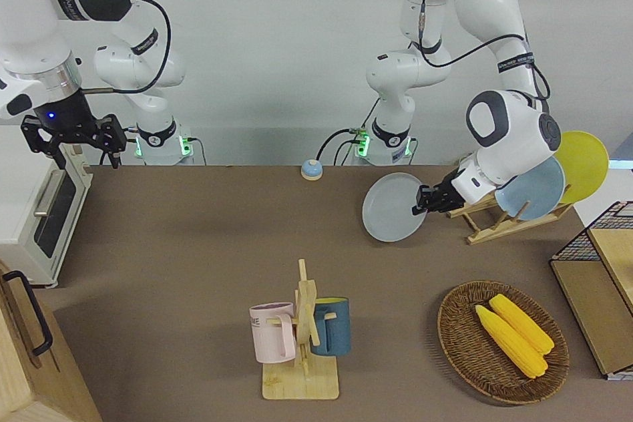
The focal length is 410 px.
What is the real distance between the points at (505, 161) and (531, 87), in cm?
19.7
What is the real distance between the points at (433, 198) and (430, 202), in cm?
1.9
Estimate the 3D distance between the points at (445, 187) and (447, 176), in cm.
2.6
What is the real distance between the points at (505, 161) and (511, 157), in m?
0.014
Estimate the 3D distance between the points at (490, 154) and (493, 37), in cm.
24.9
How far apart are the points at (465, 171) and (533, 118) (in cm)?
14.9
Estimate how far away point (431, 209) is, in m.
1.017
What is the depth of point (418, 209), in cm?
102.7
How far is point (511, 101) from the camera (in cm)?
79.0
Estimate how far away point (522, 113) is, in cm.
77.3
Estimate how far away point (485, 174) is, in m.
0.840
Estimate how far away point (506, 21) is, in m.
0.806
